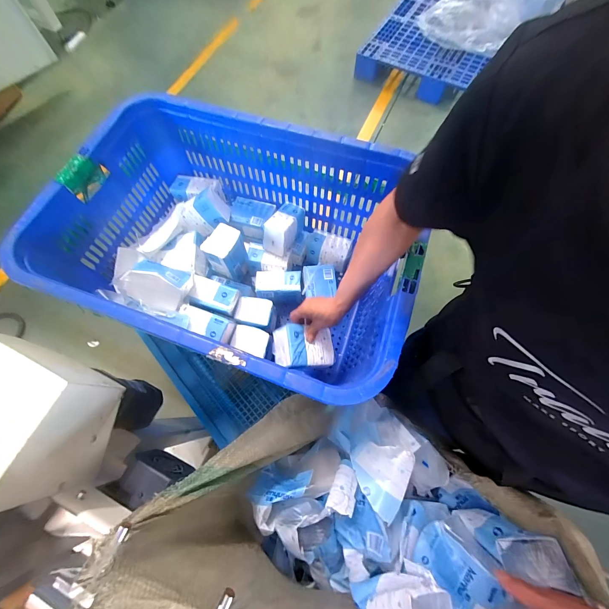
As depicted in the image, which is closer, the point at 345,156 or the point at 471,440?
the point at 471,440

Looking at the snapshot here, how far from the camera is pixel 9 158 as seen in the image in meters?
1.62

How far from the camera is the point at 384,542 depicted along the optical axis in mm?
446

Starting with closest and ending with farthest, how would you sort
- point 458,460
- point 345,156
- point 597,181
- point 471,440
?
point 597,181 → point 471,440 → point 458,460 → point 345,156

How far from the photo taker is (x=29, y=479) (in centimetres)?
34.1

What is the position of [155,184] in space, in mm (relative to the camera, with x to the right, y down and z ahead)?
(-397, -322, 753)

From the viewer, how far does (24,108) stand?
6.042 feet

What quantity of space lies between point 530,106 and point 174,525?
544 millimetres

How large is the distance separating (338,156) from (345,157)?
16 mm

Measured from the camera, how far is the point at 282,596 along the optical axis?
369 millimetres

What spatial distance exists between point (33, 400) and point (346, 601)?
520 mm

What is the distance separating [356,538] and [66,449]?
0.46m

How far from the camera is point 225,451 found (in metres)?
0.42

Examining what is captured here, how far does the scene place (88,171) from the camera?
1.910 feet

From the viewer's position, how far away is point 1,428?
1.033 feet

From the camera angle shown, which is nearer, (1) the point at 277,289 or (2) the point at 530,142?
(2) the point at 530,142

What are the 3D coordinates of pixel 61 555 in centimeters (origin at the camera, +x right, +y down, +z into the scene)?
(-27.4, 28.2, 31.8)

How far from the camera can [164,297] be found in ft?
2.07

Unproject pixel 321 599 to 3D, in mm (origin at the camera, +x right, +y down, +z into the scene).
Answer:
(24, 430, 417)

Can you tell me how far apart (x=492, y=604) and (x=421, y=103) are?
7.631 feet

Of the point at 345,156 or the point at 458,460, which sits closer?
the point at 458,460

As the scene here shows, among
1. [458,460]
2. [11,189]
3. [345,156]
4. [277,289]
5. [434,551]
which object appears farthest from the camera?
[11,189]

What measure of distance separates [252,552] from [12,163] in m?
2.35
